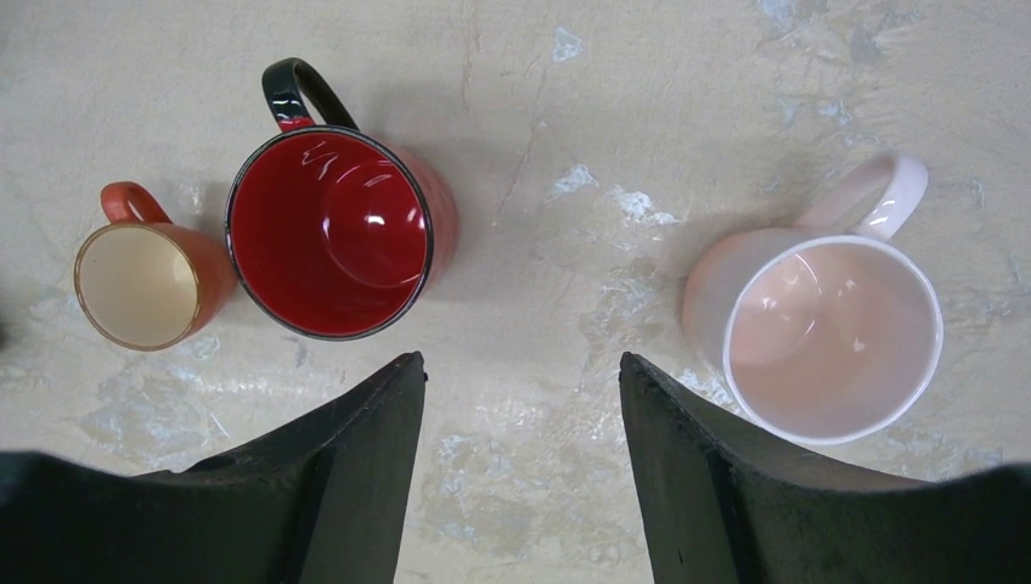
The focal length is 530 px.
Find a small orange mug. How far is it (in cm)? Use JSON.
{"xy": [156, 276], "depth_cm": 25.8}
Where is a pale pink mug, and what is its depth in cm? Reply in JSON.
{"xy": [810, 315], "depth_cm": 29.7}
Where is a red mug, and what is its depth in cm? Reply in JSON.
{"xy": [342, 213], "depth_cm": 29.2}
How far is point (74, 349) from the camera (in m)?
0.33
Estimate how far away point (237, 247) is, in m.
0.22
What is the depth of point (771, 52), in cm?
27.2
